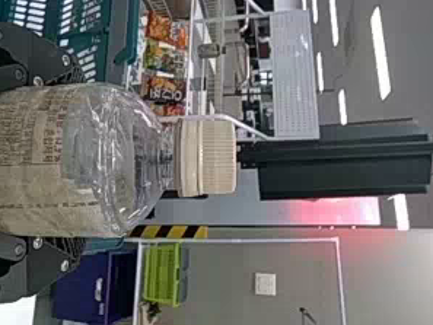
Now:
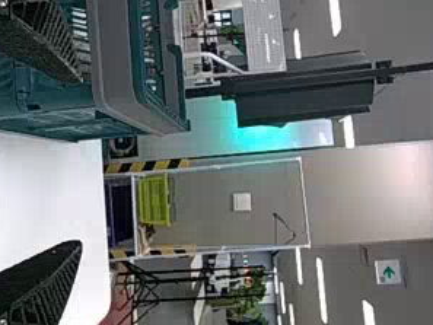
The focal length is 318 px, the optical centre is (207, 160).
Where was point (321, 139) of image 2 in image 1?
[367, 216]
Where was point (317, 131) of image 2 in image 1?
[363, 208]
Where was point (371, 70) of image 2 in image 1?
[427, 143]
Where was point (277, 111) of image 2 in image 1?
[309, 185]
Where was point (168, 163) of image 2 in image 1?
[184, 231]
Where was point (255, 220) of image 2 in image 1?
[280, 309]
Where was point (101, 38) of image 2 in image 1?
out of view
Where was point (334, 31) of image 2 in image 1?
[382, 94]
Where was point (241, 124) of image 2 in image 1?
[264, 197]
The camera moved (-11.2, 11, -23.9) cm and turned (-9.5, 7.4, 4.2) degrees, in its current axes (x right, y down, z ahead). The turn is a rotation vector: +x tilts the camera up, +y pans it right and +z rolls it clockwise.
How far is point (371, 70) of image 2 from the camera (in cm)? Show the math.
Same point in image 1: (427, 143)
Lens distortion: small
With the camera's turn undone = (427, 143) rotated by (9.5, -7.4, -4.2) degrees = (372, 78)
Disparity in y = 78 − 70 = 8 px, too small to triangulate
Depth by eye ≈ 153.8 cm
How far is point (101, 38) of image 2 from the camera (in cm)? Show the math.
Same point in image 1: out of view, so can't triangulate
Depth by eye ≈ 34.5 cm
